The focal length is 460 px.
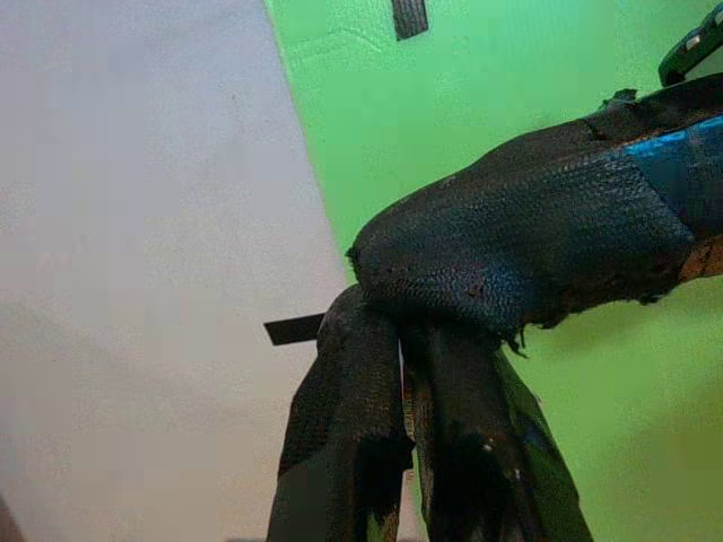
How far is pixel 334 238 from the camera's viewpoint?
290mm

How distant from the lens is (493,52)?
249mm

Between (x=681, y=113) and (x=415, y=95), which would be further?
(x=415, y=95)

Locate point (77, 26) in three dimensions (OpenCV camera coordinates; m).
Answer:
(-0.175, -0.149, 0.279)

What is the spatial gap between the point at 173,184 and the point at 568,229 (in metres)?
0.28

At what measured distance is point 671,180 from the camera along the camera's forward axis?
0.07 m

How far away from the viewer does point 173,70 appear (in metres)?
0.28

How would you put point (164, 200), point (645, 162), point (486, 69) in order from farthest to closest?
point (164, 200) > point (486, 69) > point (645, 162)

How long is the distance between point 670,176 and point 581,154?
1.4cm

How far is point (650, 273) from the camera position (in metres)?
0.07

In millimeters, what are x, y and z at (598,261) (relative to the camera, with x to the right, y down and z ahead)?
(36, -1, 71)

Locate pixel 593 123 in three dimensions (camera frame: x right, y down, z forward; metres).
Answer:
(0.039, -0.025, 0.078)

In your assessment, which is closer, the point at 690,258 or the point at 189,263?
the point at 690,258

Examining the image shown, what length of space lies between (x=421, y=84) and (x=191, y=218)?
168mm

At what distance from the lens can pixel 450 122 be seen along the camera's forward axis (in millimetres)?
261

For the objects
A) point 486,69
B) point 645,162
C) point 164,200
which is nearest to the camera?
point 645,162

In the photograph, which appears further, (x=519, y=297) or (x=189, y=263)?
(x=189, y=263)

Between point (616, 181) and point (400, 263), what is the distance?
1.39 inches

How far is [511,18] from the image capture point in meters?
0.24

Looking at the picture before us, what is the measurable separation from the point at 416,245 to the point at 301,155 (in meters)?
0.22

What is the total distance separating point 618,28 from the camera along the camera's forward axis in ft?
0.77

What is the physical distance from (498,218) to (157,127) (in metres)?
0.28

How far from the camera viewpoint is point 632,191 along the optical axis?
70mm
